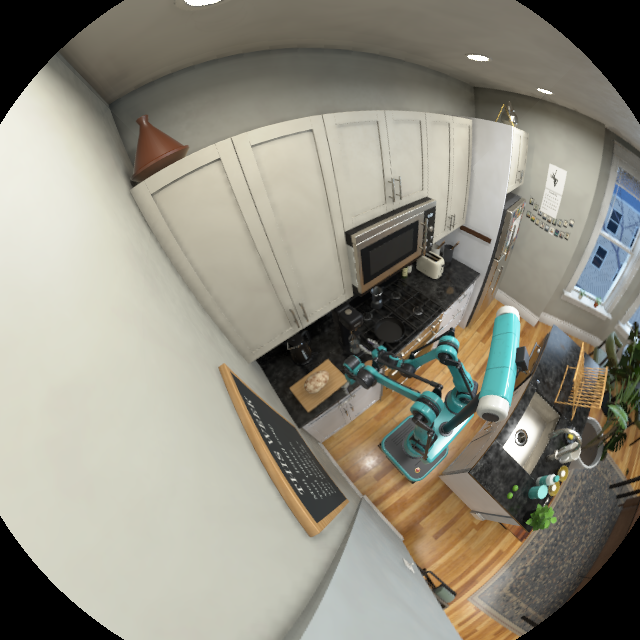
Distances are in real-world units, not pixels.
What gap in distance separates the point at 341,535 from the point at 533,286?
341.4 cm

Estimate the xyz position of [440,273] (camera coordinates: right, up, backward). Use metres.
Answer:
(1.178, 0.455, -1.965)

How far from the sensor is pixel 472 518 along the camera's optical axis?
1.188 meters

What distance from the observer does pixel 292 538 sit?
24.2 centimetres

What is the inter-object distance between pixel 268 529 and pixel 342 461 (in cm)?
205.4

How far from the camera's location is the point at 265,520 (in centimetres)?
23.4

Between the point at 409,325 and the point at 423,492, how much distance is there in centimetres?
161.1

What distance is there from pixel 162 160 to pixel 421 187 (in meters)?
1.412

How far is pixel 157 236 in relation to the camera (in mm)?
604

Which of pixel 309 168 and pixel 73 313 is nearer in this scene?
pixel 73 313

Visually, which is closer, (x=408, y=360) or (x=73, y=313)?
(x=73, y=313)

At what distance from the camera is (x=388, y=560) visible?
42.8cm

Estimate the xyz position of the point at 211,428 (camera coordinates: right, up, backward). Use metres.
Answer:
(-0.181, -0.181, -0.317)

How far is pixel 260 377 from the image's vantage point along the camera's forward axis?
1.364 metres

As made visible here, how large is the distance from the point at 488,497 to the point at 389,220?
1.944 m

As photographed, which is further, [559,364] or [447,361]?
[559,364]

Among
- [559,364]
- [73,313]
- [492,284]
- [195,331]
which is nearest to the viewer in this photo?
[73,313]

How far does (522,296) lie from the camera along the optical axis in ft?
7.509

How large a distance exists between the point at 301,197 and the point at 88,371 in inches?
36.38

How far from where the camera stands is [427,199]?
4.048 ft

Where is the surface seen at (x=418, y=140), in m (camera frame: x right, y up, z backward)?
(0.579, 1.056, -0.945)

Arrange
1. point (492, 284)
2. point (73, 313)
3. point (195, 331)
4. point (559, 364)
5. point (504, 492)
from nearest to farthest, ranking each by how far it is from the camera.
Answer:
point (73, 313) → point (195, 331) → point (504, 492) → point (559, 364) → point (492, 284)

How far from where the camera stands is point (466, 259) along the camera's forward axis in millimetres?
2010
